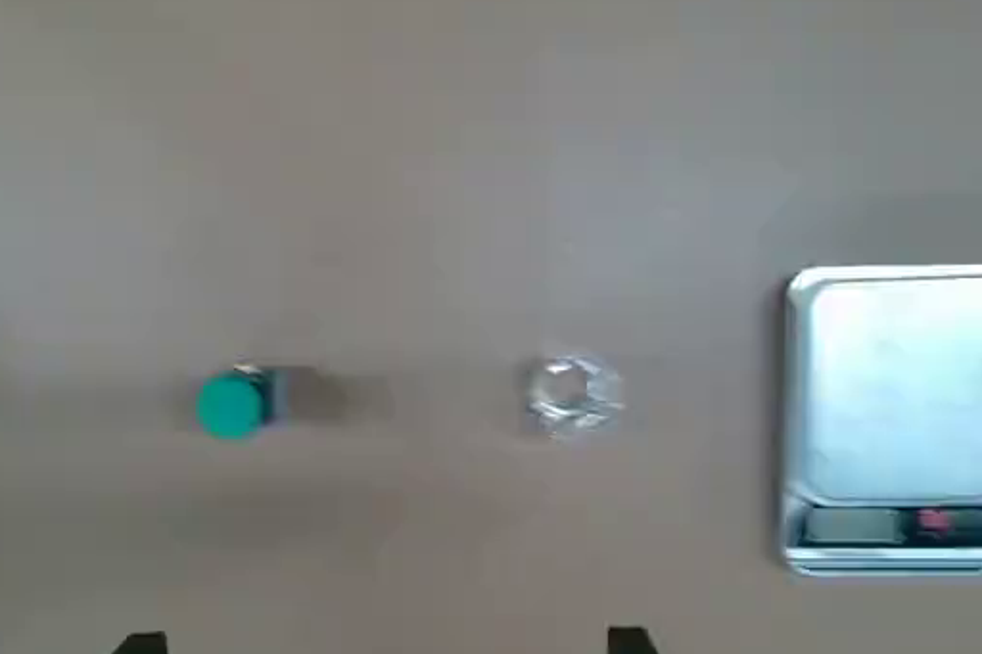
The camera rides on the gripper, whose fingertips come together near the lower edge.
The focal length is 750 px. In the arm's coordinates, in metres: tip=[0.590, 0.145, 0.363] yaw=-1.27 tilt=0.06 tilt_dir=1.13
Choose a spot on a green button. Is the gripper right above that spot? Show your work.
Green button: at (231, 399)
Spot straight below the gripper: (449, 415)
Gap right in the image ≈ -0.126 m
Gap up in the image ≈ 0.018 m
Image right, in the arm's axes = (cos(yaw), sin(yaw)) = (cos(-1.27), sin(-1.27)) = (0.296, -0.955)
Image up, in the arm's axes = (-sin(yaw), cos(yaw)) = (0.955, 0.296)
Move = gap right · image right + gap up · image up = -0.126 · (0.296, -0.955) + 0.018 · (0.955, 0.296) = (-0.020, 0.126) m
Target = tip + move = (0.590, 0.145) + (-0.020, 0.126) = (0.570, 0.271) m
Distance to move = √((-0.020)² + 0.126²) = 0.128 m
Lined up (within 0.02 m)? 0.128 ≥ 0.02, so no
